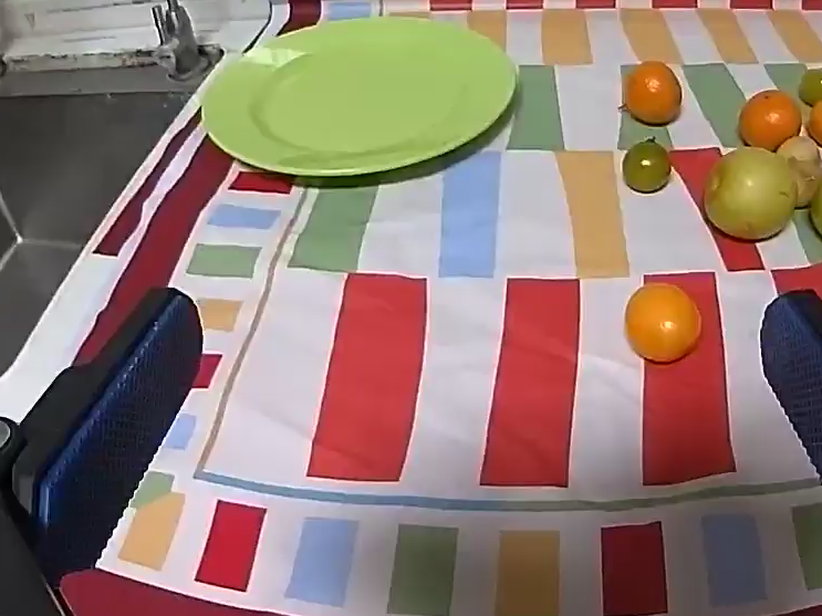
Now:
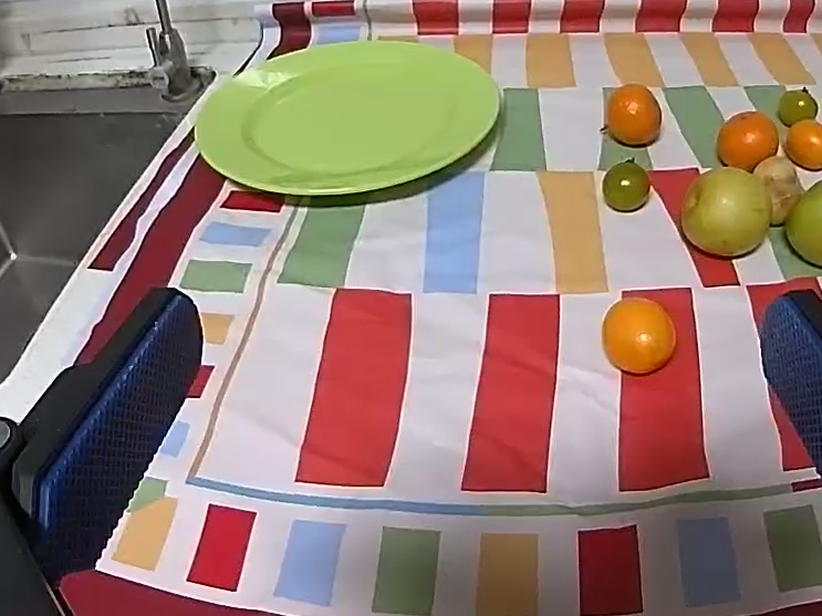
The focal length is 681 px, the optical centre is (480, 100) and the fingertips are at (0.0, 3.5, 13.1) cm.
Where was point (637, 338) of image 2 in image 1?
[660, 324]
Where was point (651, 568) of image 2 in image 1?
[675, 567]
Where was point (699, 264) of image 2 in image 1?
[722, 248]
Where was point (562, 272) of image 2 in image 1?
[582, 256]
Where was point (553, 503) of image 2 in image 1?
[574, 499]
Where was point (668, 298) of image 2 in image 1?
[692, 282]
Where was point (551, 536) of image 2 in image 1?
[572, 533]
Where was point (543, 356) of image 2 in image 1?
[563, 344]
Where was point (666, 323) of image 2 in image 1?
[690, 309]
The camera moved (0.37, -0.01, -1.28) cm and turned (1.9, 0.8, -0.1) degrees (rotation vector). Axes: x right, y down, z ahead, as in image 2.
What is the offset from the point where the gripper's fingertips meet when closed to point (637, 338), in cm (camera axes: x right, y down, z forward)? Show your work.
Match in image 1: (660, 324)
Lens distortion: too large to triangulate
Depth: about 28.1 cm
Right of the camera: about 6.9 cm
Down from the camera: about 10.4 cm
Offset = (right, down, depth) - fingertips = (6.9, 10.4, 28.1) - (0.0, 3.5, 13.1) = (6.9, 6.9, 15.0) cm
Between the fingers? no
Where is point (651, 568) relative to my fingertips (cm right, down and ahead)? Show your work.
Match in image 1: (675, 567)
Lens distortion: large, but it has little effect on this depth
Corrected for the turn = (675, 567) rotated by (-1.9, -0.8, 0.1) degrees = (668, 599)
Parallax in y = 599 - 568 = 31 px
Pixels from centre = 599 - 100 = 499 px
Depth = (focal length * move down - pixels from centre * move ahead) / parallax = (681 * (-0.01) - 499 * (-1.28)) / 31 = (-6.81 - (-638.72)) / 31 = 631.91 / 31 = 20.4 cm
Right of the camera: about 6.3 cm
Down from the camera: about 17.5 cm
Offset = (right, down, depth) - fingertips = (6.3, 17.5, 20.4) - (0.0, 3.5, 13.1) = (6.3, 14.0, 7.3) cm
Between the fingers? no
